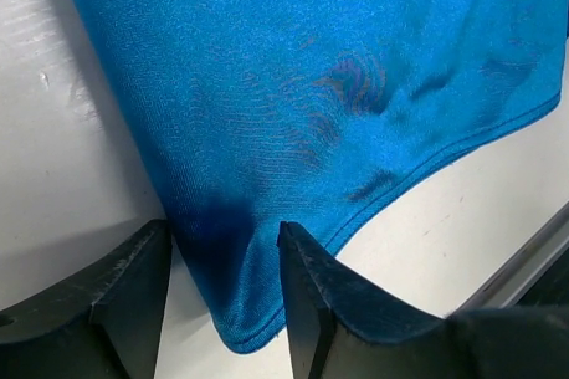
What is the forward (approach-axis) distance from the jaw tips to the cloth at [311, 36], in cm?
~5.4 cm.
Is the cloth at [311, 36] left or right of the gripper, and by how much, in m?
Right 0.029 m.
